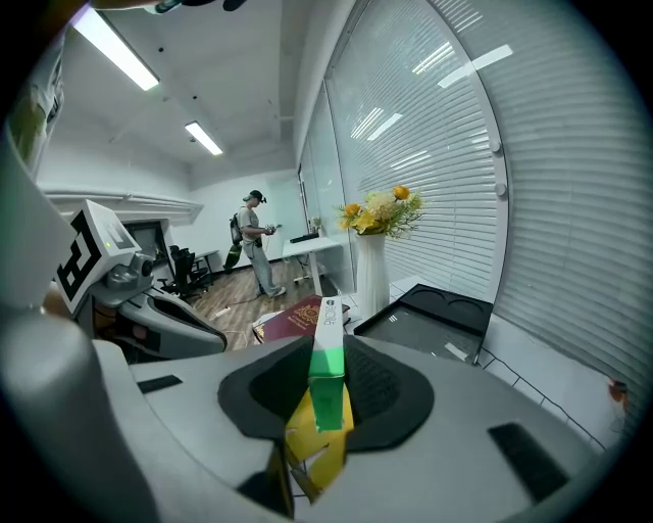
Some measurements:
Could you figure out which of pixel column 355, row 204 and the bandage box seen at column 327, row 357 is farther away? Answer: Pixel column 355, row 204
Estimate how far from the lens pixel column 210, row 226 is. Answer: 362.8 centimetres
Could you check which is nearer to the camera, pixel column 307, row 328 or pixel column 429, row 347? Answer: Pixel column 429, row 347
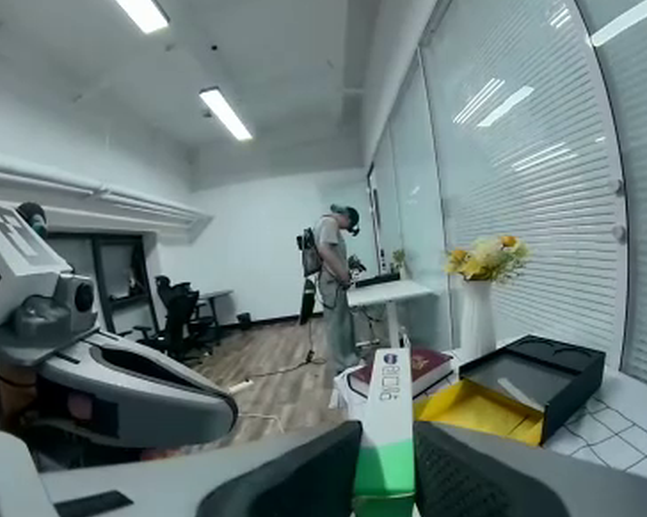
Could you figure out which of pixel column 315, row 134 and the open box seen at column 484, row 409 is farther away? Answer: Pixel column 315, row 134
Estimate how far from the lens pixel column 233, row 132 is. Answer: 364.3 centimetres
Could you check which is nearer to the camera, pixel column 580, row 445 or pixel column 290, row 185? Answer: Pixel column 580, row 445
